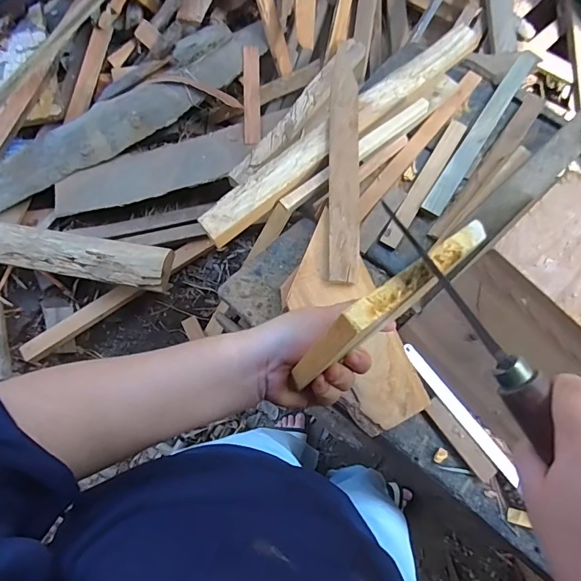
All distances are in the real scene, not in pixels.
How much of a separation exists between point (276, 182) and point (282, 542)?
588mm

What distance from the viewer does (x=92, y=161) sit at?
4.233ft

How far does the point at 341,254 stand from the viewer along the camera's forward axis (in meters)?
0.679

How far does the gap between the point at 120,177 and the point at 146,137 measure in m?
0.144

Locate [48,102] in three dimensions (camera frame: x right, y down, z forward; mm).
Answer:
(-749, -581, 1330)

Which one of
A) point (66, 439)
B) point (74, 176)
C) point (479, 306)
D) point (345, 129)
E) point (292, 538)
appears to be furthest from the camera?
point (74, 176)

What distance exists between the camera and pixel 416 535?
1.185 metres

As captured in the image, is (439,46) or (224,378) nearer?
(224,378)

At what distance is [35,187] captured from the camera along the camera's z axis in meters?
1.279

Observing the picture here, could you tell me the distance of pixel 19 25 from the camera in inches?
53.62

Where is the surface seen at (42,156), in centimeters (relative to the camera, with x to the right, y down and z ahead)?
(-74.9, -40.6, 129.9)

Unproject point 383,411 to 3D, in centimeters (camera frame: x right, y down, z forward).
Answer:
(13.5, 17.7, 62.8)

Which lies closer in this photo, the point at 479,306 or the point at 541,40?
the point at 479,306

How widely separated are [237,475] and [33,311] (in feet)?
4.003

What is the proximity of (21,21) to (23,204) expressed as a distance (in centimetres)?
59.4

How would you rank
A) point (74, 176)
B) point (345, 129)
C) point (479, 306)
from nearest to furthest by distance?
point (479, 306), point (345, 129), point (74, 176)

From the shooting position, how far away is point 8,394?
12.26 inches

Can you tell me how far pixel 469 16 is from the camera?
131.2cm

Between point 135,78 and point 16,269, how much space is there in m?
0.700

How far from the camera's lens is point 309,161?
743 millimetres

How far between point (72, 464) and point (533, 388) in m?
0.314

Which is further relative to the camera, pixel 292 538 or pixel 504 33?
pixel 504 33

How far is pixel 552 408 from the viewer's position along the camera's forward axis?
0.247 meters
